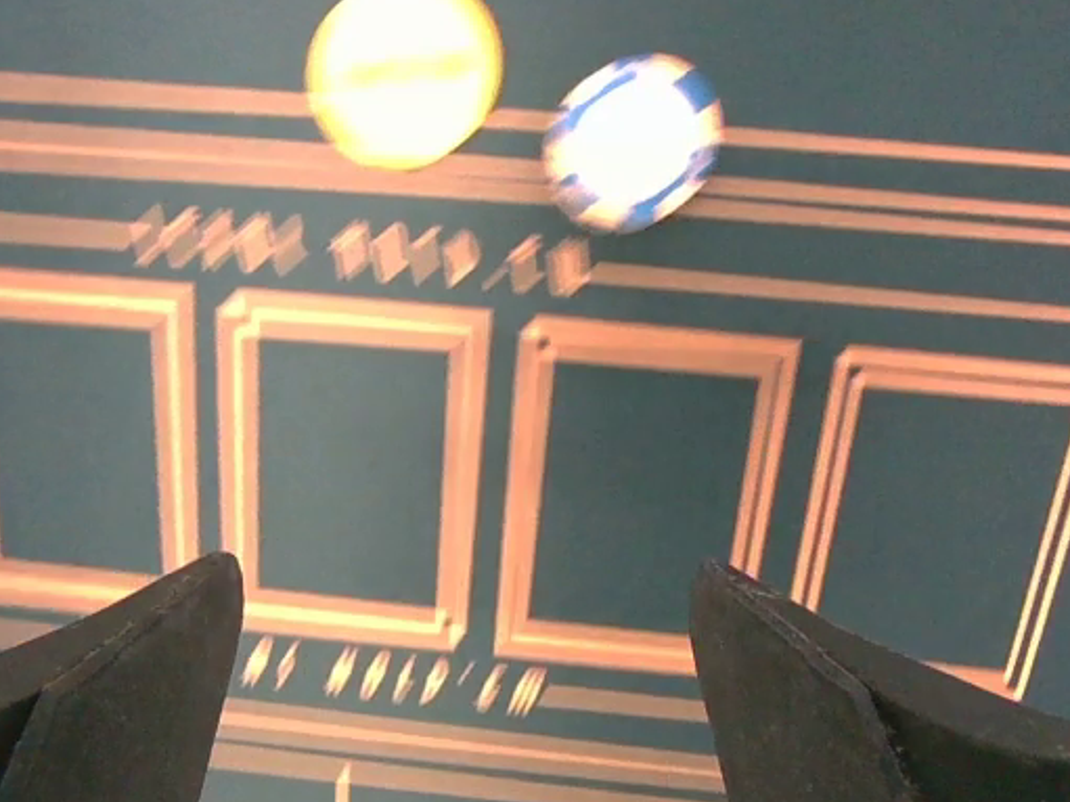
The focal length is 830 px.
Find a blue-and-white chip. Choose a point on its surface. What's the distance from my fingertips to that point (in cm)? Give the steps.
Where the fingertips would meet: pixel (465, 574), depth ≈ 14.9 cm
Blue-and-white chip: pixel (631, 141), depth ≈ 21.2 cm
Forward = object depth - fingertip depth = 21.2 - 14.9 = 6.3 cm
Right of the fingertips ≈ 4.2 cm
Down from the fingertips ≈ -10.4 cm
Distance = √(forward² + right² + down²) = √(6.3² + 4.2² + (-10.4)²) = 12.9 cm
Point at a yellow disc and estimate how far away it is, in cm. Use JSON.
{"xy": [407, 68], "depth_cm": 22.4}
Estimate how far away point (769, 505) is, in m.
0.254
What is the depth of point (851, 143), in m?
0.223
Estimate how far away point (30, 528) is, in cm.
27.7
